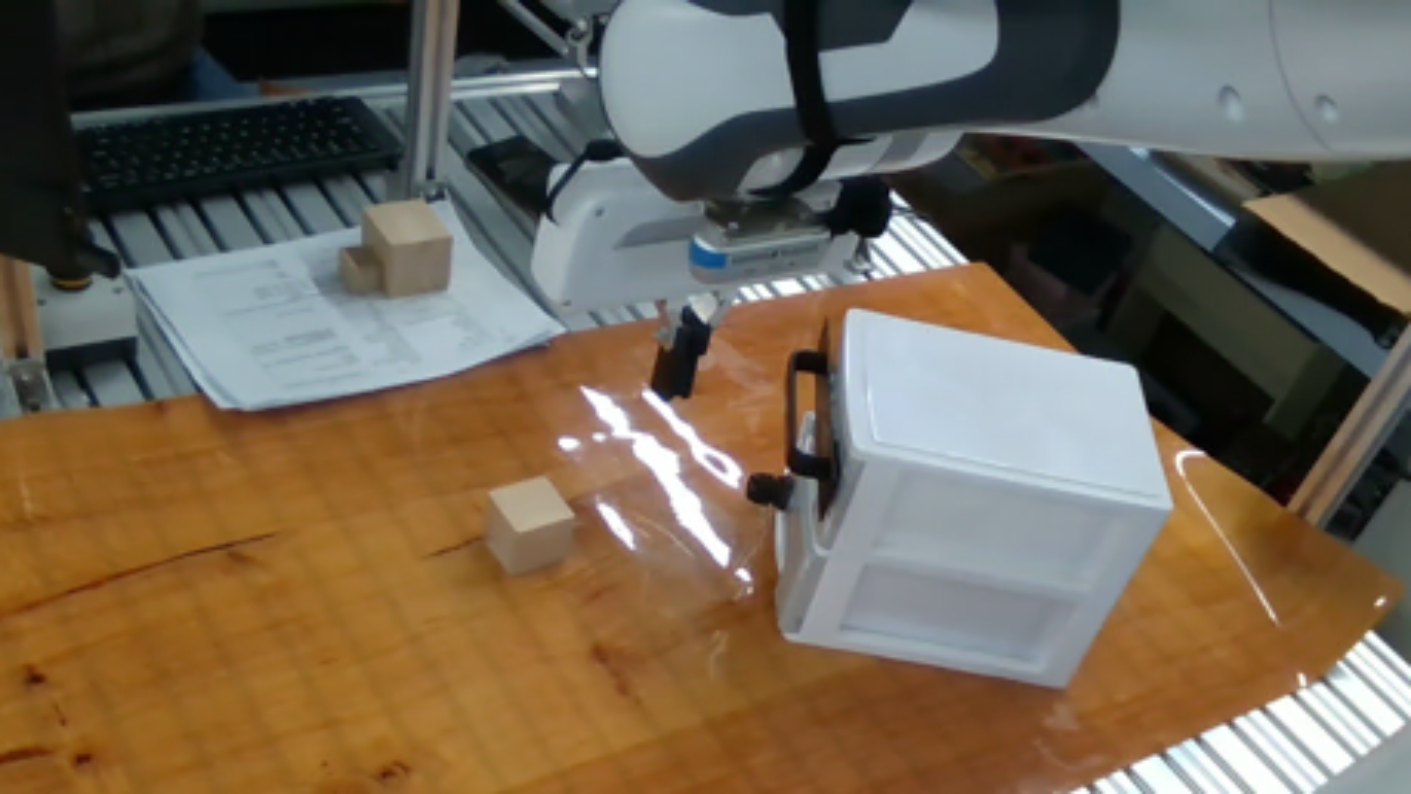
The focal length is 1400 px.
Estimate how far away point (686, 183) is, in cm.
59.7
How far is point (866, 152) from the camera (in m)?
0.625
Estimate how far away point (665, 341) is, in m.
0.839
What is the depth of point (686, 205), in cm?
75.1
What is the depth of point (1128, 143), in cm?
48.3
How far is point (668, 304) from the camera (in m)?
0.808
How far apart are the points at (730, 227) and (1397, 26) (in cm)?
44.2
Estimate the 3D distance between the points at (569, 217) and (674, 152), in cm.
15.9
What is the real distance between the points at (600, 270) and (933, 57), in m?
0.310
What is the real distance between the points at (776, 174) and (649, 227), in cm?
15.9
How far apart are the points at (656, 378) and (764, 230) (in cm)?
12.3
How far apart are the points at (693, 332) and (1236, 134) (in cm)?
43.2
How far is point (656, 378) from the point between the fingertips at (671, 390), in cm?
1.5
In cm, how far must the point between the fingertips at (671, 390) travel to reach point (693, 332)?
5.3
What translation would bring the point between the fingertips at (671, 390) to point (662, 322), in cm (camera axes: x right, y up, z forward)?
-0.2, 3.6, -4.3
